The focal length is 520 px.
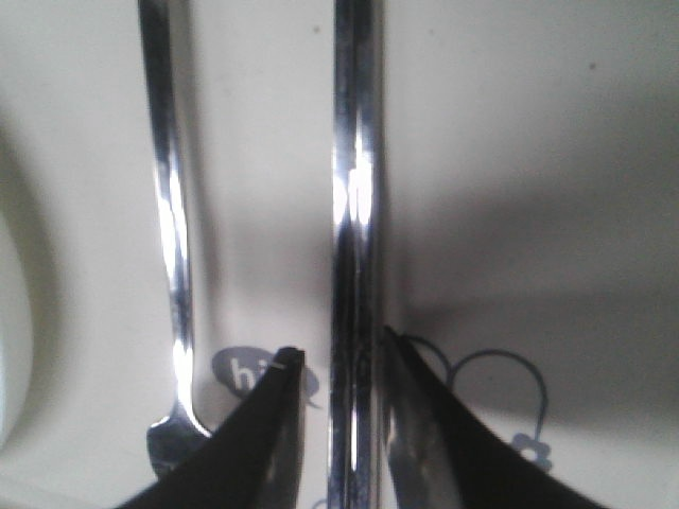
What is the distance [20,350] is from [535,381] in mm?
141

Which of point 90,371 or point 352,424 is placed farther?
point 90,371

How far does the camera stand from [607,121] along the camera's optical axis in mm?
104

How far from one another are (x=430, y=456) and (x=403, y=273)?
5.6cm

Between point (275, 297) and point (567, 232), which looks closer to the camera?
point (567, 232)

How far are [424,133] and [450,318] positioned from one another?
4.4 centimetres

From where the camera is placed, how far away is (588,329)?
11.7 cm

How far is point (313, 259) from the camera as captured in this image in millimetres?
131

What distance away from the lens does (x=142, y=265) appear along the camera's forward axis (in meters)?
0.146

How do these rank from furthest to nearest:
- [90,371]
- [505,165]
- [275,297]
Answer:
1. [90,371]
2. [275,297]
3. [505,165]

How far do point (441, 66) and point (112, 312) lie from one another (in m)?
0.113

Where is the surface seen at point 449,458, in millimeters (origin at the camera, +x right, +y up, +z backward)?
(15, -29, -71)

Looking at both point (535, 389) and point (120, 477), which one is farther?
point (120, 477)

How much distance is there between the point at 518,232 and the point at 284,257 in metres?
0.056

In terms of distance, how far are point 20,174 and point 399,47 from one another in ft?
0.361

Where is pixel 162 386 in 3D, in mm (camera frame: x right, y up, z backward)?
(-52, -43, -157)

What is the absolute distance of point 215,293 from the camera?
0.466 feet

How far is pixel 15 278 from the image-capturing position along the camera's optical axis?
14.8 cm

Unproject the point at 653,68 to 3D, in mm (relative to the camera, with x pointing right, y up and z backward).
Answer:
(59, 33, -99)

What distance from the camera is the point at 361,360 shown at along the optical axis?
134 mm

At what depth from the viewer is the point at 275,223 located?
13.1 centimetres

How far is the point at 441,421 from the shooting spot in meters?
0.081

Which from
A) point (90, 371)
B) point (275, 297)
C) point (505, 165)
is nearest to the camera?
point (505, 165)
